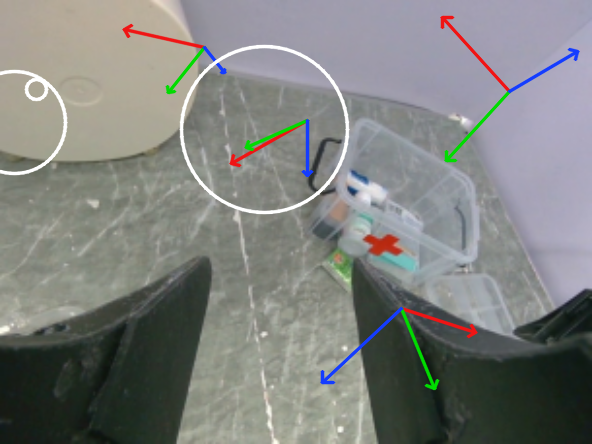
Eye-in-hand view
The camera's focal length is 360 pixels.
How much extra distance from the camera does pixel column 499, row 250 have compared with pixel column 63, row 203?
11 in.
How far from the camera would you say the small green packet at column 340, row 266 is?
20 in.
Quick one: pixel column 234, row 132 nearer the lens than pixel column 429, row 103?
Yes.
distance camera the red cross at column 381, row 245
20 in.
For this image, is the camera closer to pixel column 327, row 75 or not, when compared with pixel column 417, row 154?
No.
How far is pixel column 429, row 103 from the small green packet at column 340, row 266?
22 in.
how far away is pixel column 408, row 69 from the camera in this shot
29 in.
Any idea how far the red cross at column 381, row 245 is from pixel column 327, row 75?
16 in.
